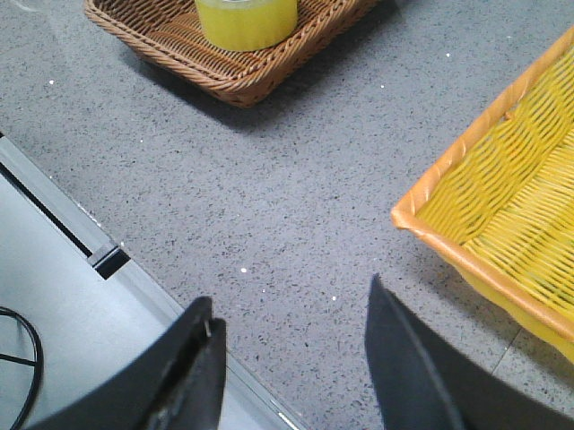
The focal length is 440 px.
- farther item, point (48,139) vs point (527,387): point (48,139)
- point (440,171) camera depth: 28.6cm
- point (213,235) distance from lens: 36.6cm
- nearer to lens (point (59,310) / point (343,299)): point (343,299)
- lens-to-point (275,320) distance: 31.9cm
